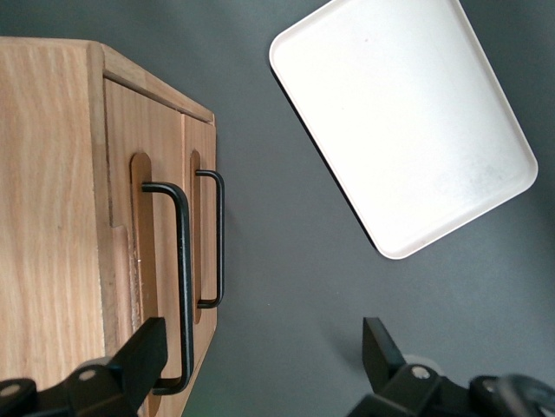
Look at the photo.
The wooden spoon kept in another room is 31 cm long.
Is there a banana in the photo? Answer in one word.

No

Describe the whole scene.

A light wooden cabinet with two black bar handles stands on the left of a plain grey surface. A white rectangular tray with rounded corners lies at the upper right. The black fingers of a gripper reach in from the bottom edge.

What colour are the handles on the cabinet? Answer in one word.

Black

I need to know which is nearer the camera, pixel (136, 80) or pixel (454, 172).

pixel (136, 80)

If I'm looking through this camera, how far away is pixel (202, 164) (cm)? Digits only.

41

So how far away from us is the thin black metal bar handle at pixel (185, 287) in this picture (cm)? Digits only.

26

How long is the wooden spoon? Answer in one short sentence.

The wooden spoon is 31 cm long.

